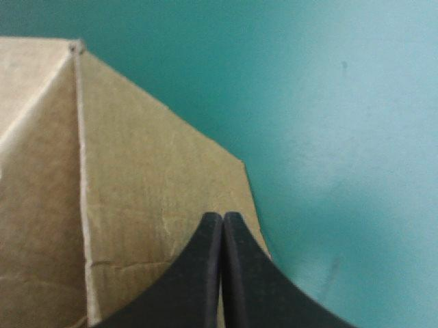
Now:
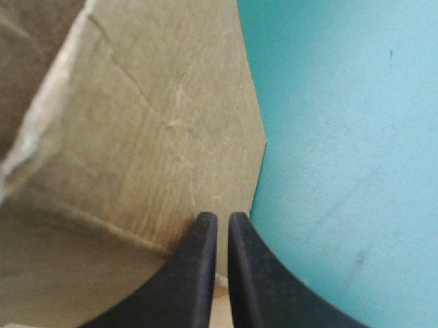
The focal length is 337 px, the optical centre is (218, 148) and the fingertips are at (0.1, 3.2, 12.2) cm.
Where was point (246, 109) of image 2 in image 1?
[215, 165]
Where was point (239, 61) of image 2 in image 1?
[192, 140]
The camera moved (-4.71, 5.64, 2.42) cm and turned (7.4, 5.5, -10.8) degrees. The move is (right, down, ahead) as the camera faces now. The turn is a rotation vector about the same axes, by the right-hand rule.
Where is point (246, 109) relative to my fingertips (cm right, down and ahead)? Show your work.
Match in image 1: (215, 165)
Lens distortion: small
Corrected for the turn = (215, 165) rotated by (-7.4, -5.5, 10.8) degrees = (175, 205)
Shift in y = 205 − 109 = 96 px
Pixels from centre = 205 − 148 = 57 px
Depth = (focal length × move down − pixels from centre × move ahead) / shift = (337 × 5.64 − 57 × 2.42) / 96 = (1900.68 − 137.94) / 96 = 1762.74 / 96 = 18.4 cm
Right of the camera = (x − centre x) × depth / focal length = (246 − 218) × 18.4 / 337 = 1.5 cm
Down from the camera = (y − centre y) × depth / focal length = (109 − 148) × 18.4 / 337 = -2.1 cm
From the fingertips = (right, down, depth) − fingertips = (1.5, -2.1, 18.4) − (0.1, 3.2, 12.2) = (1.4, -5.3, 6.2) cm
Between the fingers? no
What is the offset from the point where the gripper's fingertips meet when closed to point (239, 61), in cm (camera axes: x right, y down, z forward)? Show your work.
Match in image 1: (192, 140)
Lens distortion: small
Corrected for the turn = (192, 140) rotated by (-7.4, -5.5, 10.8) degrees = (157, 176)
Shift in y = 176 − 61 = 115 px
Pixels from centre = 176 − 148 = 28 px
Depth = (focal length × move down − pixels from centre × move ahead) / shift = (337 × 5.64 − 28 × 2.42) / 115 = (1900.68 − 67.76) / 115 = 1832.92 / 115 = 15.9 cm
Right of the camera = (x − centre x) × depth / focal length = (239 − 218) × 15.9 / 337 = 1.0 cm
Down from the camera = (y − centre y) × depth / focal length = (61 − 148) × 15.9 / 337 = -4.1 cm
From the fingertips = (right, down, depth) − fingertips = (1.0, -4.1, 15.9) − (0.1, 3.2, 12.2) = (0.9, -7.3, 3.7) cm
Between the fingers? no
